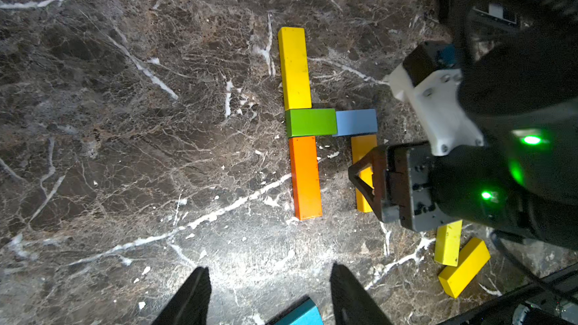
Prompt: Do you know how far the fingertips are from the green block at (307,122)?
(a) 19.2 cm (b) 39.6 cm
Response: a

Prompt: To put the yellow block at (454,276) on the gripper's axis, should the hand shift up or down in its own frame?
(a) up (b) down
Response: b

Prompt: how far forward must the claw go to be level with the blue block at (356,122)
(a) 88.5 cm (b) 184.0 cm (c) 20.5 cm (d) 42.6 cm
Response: c

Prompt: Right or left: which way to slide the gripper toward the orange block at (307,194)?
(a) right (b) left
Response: a

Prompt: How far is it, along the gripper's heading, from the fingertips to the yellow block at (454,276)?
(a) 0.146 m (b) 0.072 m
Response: a

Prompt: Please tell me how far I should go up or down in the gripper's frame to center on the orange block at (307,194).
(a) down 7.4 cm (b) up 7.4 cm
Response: a

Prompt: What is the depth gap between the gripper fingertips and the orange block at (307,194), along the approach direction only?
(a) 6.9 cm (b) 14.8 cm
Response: b

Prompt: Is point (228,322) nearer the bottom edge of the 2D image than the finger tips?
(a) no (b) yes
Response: b

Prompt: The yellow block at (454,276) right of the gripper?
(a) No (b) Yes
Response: b

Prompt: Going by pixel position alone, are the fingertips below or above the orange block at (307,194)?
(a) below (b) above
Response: a

